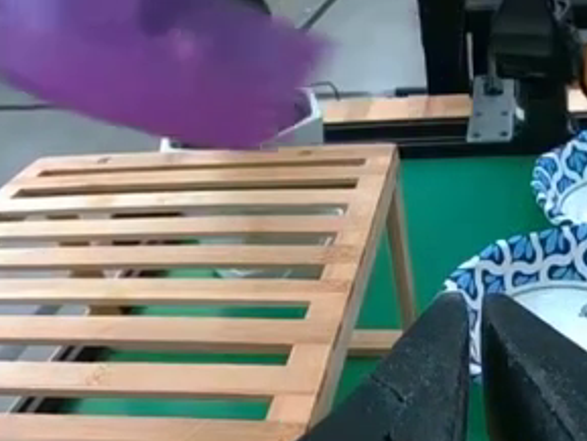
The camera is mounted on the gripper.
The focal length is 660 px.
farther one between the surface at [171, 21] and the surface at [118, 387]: the surface at [118, 387]
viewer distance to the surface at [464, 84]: 111.1 cm
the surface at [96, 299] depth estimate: 32.9 cm
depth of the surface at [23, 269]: 36.7 cm
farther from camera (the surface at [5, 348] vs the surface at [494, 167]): the surface at [494, 167]
